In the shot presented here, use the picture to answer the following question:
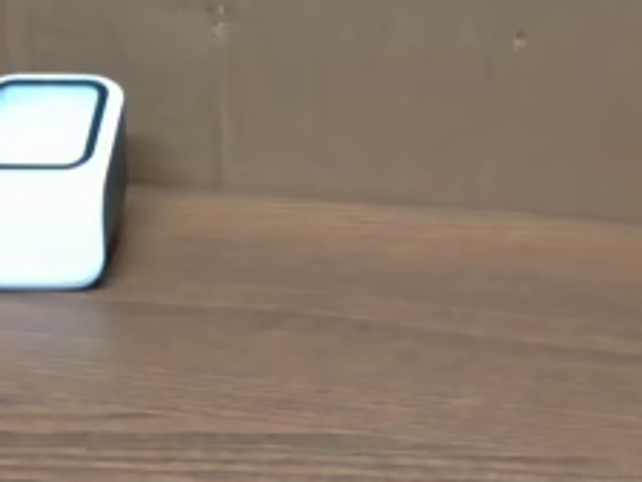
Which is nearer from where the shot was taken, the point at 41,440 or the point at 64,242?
the point at 41,440

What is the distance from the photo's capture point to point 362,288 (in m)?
0.53

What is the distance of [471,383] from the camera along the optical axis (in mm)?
449

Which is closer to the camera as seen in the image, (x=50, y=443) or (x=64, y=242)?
(x=50, y=443)

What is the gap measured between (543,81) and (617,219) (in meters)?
0.11

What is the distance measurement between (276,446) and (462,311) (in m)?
0.15

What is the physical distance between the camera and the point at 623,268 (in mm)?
559

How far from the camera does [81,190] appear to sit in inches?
20.14

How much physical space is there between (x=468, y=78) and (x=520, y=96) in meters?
0.04

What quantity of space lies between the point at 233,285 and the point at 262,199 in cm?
12.8

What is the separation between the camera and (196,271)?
0.56 meters

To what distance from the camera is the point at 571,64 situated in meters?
0.59

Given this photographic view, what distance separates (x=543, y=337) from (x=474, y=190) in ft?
0.56

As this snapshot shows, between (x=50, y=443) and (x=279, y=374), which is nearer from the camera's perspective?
(x=50, y=443)

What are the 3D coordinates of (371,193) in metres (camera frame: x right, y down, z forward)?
(0.035, -0.033, 0.649)

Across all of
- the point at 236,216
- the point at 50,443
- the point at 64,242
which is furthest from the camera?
the point at 236,216

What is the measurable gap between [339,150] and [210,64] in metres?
0.10

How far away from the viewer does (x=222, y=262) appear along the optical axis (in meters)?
0.56

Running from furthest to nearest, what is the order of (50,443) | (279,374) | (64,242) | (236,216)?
(236,216)
(64,242)
(279,374)
(50,443)

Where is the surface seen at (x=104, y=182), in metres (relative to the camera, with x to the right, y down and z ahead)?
(-0.119, -0.032, 0.520)

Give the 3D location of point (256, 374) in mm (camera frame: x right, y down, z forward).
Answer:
(-31, 65, 456)

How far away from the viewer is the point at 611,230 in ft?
2.00

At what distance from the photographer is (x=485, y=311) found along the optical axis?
1.686ft
